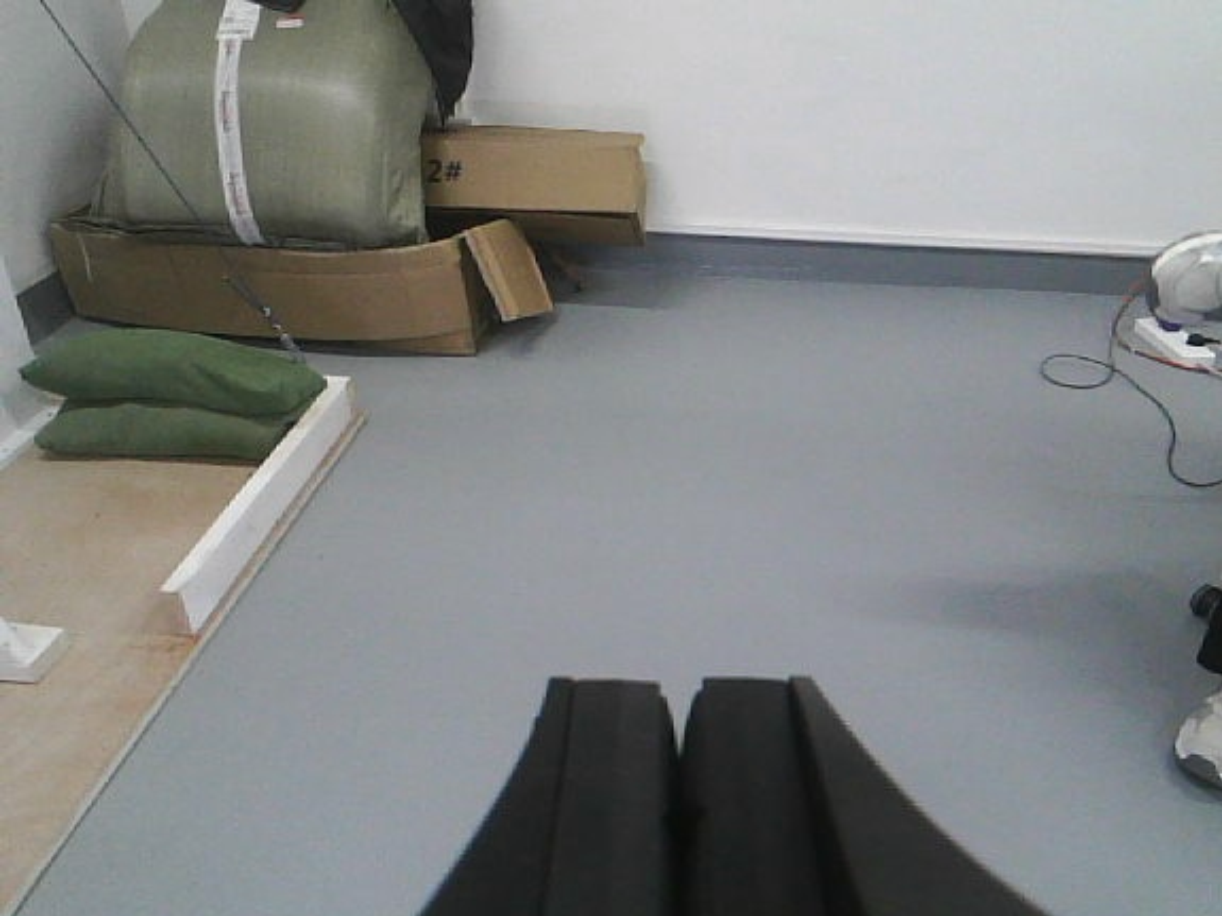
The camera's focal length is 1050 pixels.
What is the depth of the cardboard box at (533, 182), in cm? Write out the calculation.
Actual size ≈ 25.5 cm
Opposite edges: (531, 236), (537, 128)
Size in the image = sqrt((537 - 531)^2 + (236 - 128)^2) = 108 px
Distance from the camera = focal length * actual size / size in the image = 1050 * 25.5 / 108 = 247.9 cm
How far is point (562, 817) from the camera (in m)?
0.11
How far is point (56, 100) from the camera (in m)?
2.35
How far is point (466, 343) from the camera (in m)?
2.34
